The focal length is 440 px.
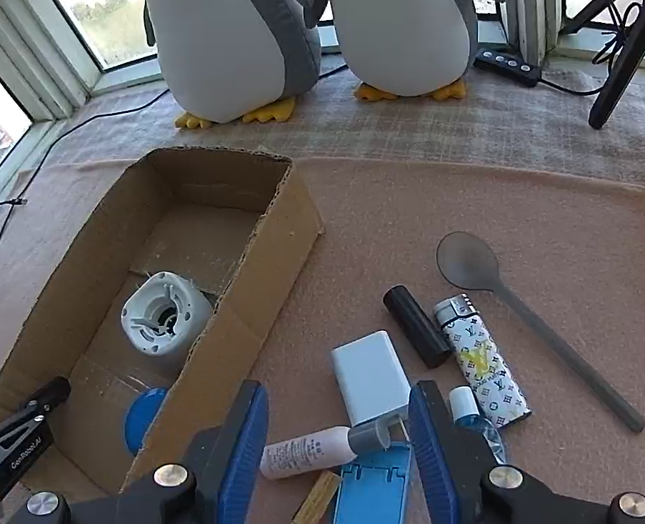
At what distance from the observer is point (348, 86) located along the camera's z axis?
0.426 meters

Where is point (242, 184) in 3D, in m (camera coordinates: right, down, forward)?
(-0.061, -0.059, 0.330)

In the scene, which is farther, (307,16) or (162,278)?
(307,16)

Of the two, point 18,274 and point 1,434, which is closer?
point 1,434

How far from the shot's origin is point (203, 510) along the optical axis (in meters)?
0.070

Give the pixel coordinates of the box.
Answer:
[191,282]

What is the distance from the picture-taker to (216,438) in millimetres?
92

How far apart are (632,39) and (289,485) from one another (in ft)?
1.273

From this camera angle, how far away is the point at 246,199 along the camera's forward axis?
341mm

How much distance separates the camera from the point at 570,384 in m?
0.206

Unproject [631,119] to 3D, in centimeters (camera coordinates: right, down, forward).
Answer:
(26.2, -12.5, 29.5)

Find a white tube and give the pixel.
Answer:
[306, 450]

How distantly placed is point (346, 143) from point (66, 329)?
0.928 ft

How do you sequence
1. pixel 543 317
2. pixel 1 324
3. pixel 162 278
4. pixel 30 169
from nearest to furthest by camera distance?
pixel 543 317, pixel 162 278, pixel 1 324, pixel 30 169

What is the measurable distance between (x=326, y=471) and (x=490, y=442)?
86 millimetres

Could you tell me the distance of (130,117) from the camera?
556 mm

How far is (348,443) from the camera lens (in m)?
0.204

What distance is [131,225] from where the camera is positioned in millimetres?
355

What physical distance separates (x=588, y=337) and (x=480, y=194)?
0.126m
